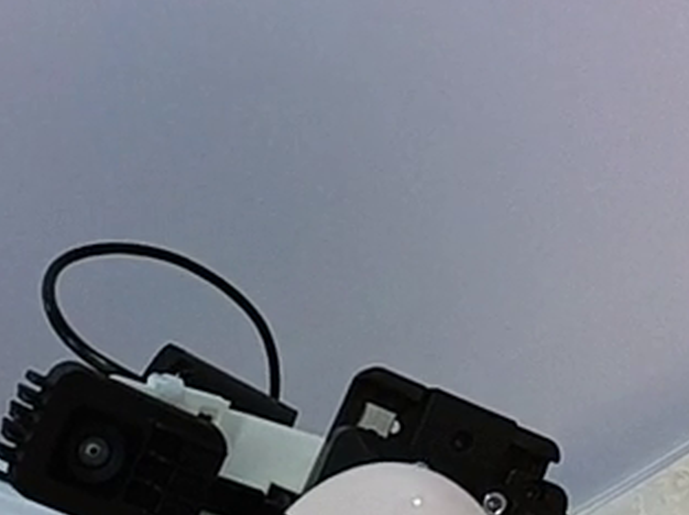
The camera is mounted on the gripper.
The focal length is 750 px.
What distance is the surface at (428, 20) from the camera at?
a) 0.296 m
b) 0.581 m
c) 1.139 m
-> b) 0.581 m
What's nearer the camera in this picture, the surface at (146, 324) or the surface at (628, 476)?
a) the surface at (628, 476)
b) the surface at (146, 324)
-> b) the surface at (146, 324)
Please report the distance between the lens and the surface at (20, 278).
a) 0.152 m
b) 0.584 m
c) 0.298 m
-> b) 0.584 m
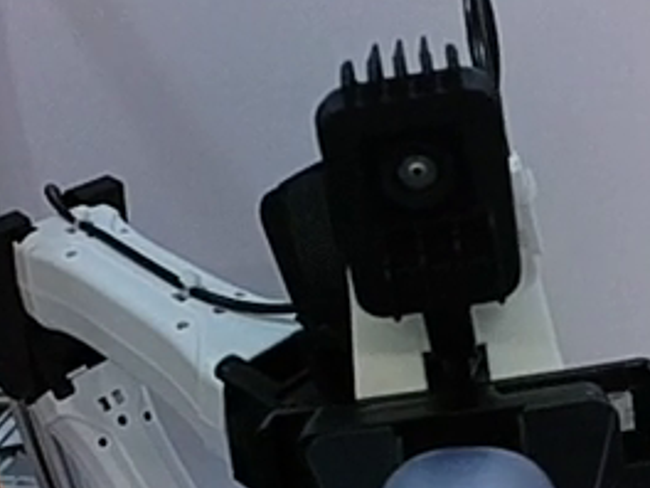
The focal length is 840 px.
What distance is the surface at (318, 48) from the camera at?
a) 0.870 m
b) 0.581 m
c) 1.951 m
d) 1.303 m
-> b) 0.581 m
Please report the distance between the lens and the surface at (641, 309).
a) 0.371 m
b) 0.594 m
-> b) 0.594 m
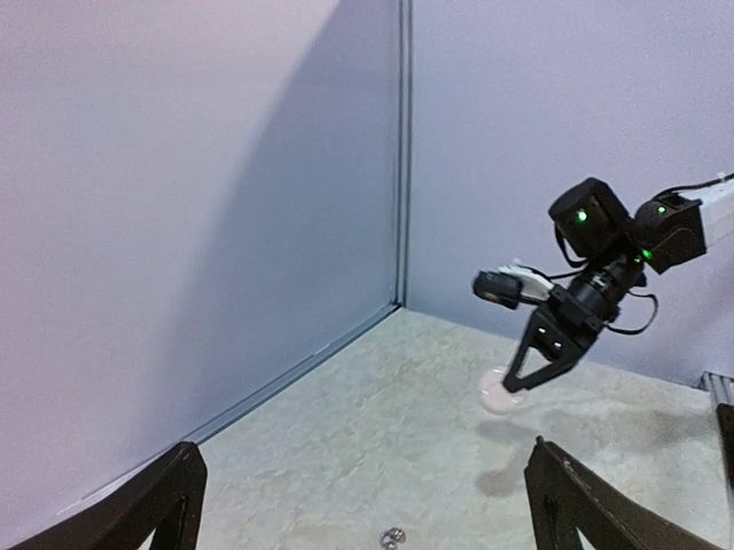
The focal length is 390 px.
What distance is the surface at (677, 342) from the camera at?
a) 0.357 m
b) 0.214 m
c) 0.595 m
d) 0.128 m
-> c) 0.595 m
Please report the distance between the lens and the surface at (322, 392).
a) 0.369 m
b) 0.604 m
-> b) 0.604 m
